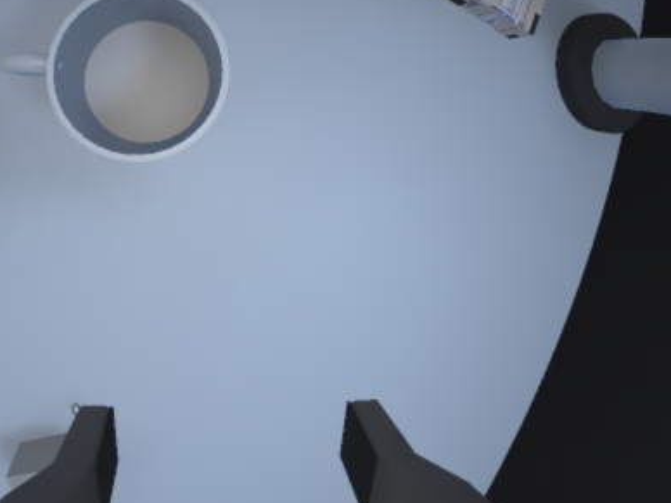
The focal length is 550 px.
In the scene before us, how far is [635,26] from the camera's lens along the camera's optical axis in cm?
39.2

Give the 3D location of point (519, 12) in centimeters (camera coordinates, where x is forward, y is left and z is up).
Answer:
(32.9, -12.7, 15.3)

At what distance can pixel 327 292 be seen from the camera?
371 millimetres

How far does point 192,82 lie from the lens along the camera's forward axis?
309 mm

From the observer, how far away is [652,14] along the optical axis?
535 mm

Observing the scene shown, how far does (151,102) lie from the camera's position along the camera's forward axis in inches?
11.99

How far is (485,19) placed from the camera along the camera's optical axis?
13.78 inches

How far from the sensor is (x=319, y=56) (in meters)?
0.330

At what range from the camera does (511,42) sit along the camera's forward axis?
0.364 m
